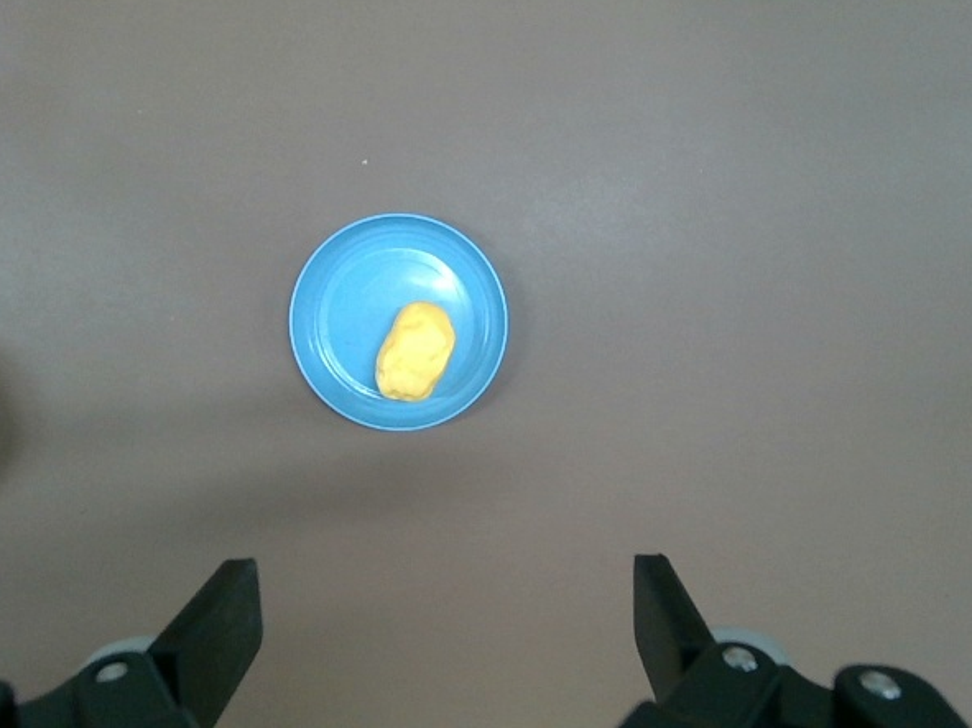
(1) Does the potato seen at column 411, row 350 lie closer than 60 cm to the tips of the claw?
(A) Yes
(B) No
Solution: A
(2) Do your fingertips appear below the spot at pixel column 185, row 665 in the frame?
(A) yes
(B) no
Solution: B
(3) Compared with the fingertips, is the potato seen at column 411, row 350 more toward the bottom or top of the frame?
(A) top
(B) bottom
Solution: A
